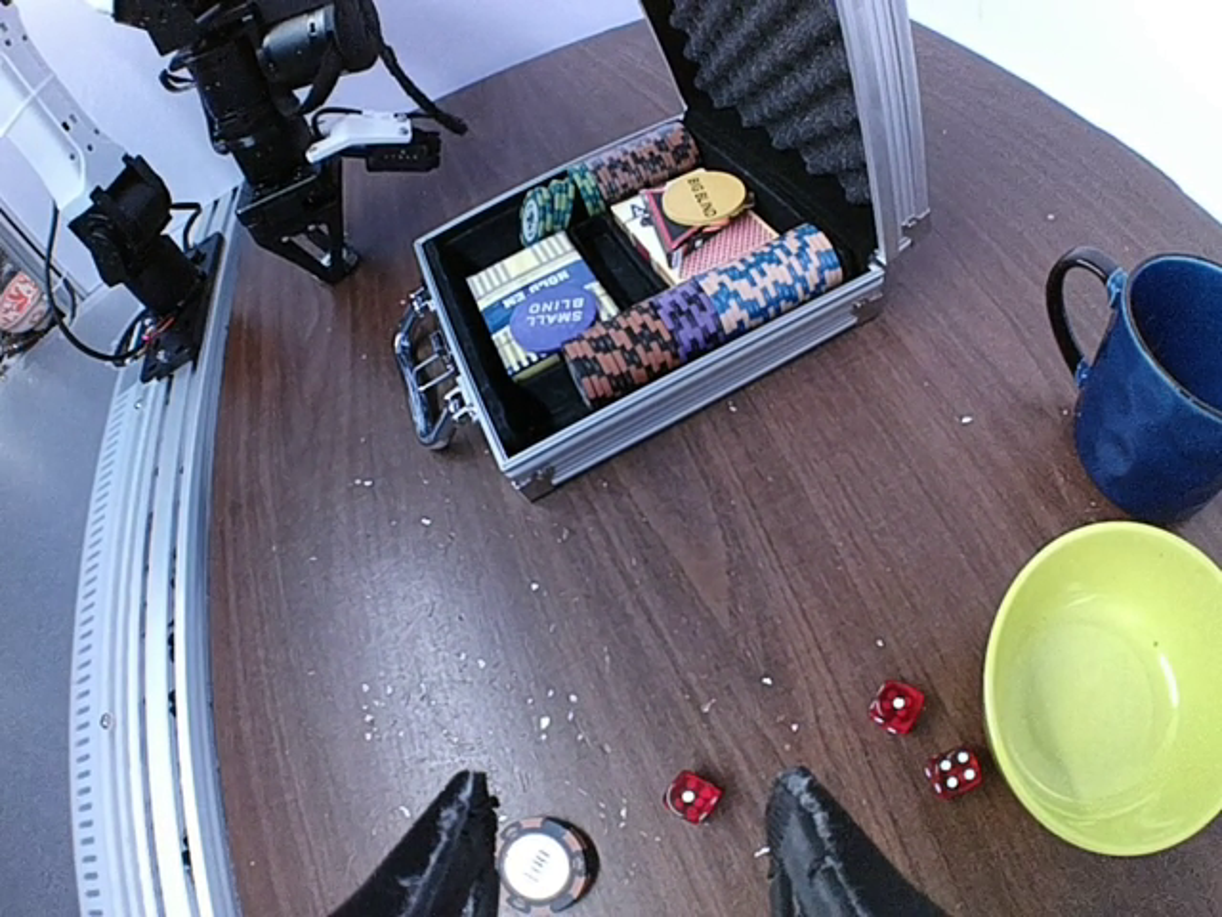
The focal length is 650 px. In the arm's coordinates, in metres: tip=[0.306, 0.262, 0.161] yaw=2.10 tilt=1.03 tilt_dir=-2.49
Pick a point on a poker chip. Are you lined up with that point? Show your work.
Poker chip: at (545, 864)
Going straight down, the gripper lands at: (711, 826)
Offset right in the picture ≈ -0.064 m
Offset up in the picture ≈ -0.014 m
Picture right, in the arm's axes = (cos(yaw), sin(yaw)) = (cos(2.10), sin(2.10)) = (-0.505, 0.863)
Picture up, in the arm's axes = (-sin(yaw), cos(yaw)) = (-0.863, -0.505)
Move = offset right * picture right + offset up * picture up = -0.064 * (-0.505, 0.863) + (-0.014) * (-0.863, -0.505) = (0.044, -0.048) m
Target = tip + move = (0.306, 0.262) + (0.044, -0.048) = (0.350, 0.214) m
Distance to move = sqrt(0.044^2 + (-0.048)^2) = 0.065 m
Lined up (within 0.02 m)? 0.065 >= 0.02, so no
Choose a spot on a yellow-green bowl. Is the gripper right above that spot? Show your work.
Yellow-green bowl: at (1104, 644)
Going straight down, the gripper lands at: (711, 826)
Offset right in the picture ≈ 0.161 m
Offset up in the picture ≈ 0.041 m
Picture right, in the arm's axes = (cos(yaw), sin(yaw)) = (cos(2.10), sin(2.10)) = (-0.505, 0.863)
Picture up, in the arm's axes = (-sin(yaw), cos(yaw)) = (-0.863, -0.505)
Move = offset right * picture right + offset up * picture up = 0.161 * (-0.505, 0.863) + 0.041 * (-0.863, -0.505) = (-0.117, 0.118) m
Target = tip + move = (0.306, 0.262) + (-0.117, 0.118) = (0.189, 0.380) m
Distance to move = sqrt((-0.117)^2 + 0.118^2) = 0.166 m
Lined up (within 0.02 m)? 0.166 >= 0.02, so no
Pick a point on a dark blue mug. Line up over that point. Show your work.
Dark blue mug: at (1148, 421)
Going straight down, the gripper lands at: (711, 826)
Offset right in the picture ≈ 0.183 m
Offset up in the picture ≈ 0.106 m
Picture right, in the arm's axes = (cos(yaw), sin(yaw)) = (cos(2.10), sin(2.10)) = (-0.505, 0.863)
Picture up, in the arm's axes = (-sin(yaw), cos(yaw)) = (-0.863, -0.505)
Move = offset right * picture right + offset up * picture up = 0.183 * (-0.505, 0.863) + 0.106 * (-0.863, -0.505) = (-0.184, 0.104) m
Target = tip + move = (0.306, 0.262) + (-0.184, 0.104) = (0.122, 0.366) m
Distance to move = sqrt((-0.184)^2 + 0.104^2) = 0.211 m
Lined up to begin with (within 0.02 m)? 0.211 >= 0.02, so no
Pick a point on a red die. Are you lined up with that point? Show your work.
Red die: at (898, 705)
Going straight down, the gripper lands at: (711, 826)
Offset right in the picture ≈ 0.072 m
Offset up in the picture ≈ 0.036 m
Picture right, in the arm's axes = (cos(yaw), sin(yaw)) = (cos(2.10), sin(2.10)) = (-0.505, 0.863)
Picture up, in the arm's axes = (-sin(yaw), cos(yaw)) = (-0.863, -0.505)
Move = offset right * picture right + offset up * picture up = 0.072 * (-0.505, 0.863) + 0.036 * (-0.863, -0.505) = (-0.067, 0.044) m
Target = tip + move = (0.306, 0.262) + (-0.067, 0.044) = (0.239, 0.306) m
Distance to move = sqrt((-0.067)^2 + 0.044^2) = 0.080 m
Lined up (within 0.02 m)? 0.080 >= 0.02, so no
